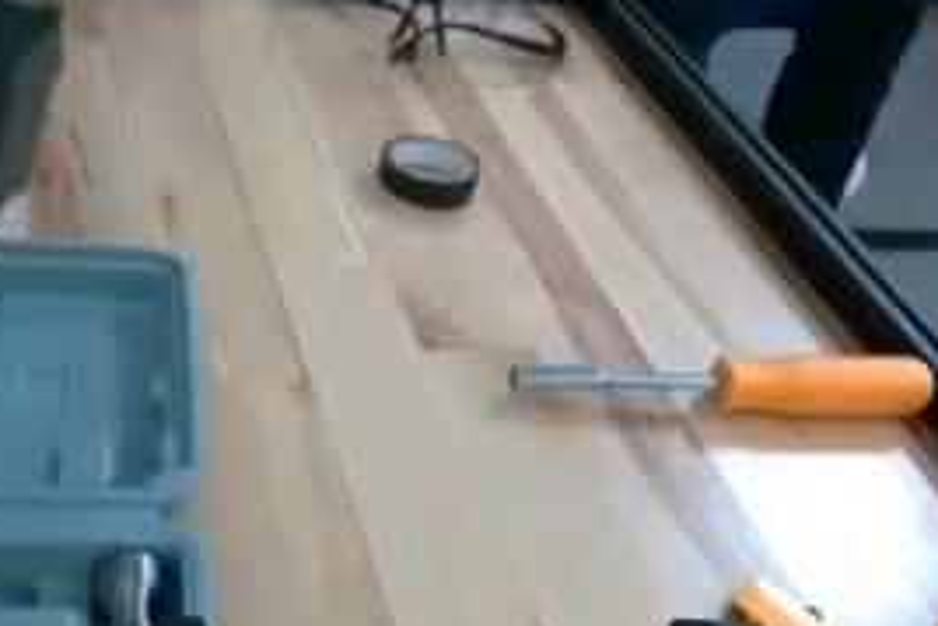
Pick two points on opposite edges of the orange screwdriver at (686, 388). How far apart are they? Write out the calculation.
Real size ≈ 16.6 cm
Edge pixels: (512, 388), (932, 388)
Apparent size = 932 − 512 = 420 px
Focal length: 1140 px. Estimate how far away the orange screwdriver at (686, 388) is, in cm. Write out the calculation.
Distance from the camera = focal length × real size ÷ apparent size = 1140 × 16.6 ÷ 420 = 45.1 cm
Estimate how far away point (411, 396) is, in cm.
41.2
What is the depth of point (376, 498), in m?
0.373
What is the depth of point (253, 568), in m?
0.345
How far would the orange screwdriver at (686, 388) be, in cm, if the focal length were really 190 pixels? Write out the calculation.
Distance from the camera = focal length × real size ÷ apparent size = 190 × 16.6 ÷ 420 = 7.5 cm
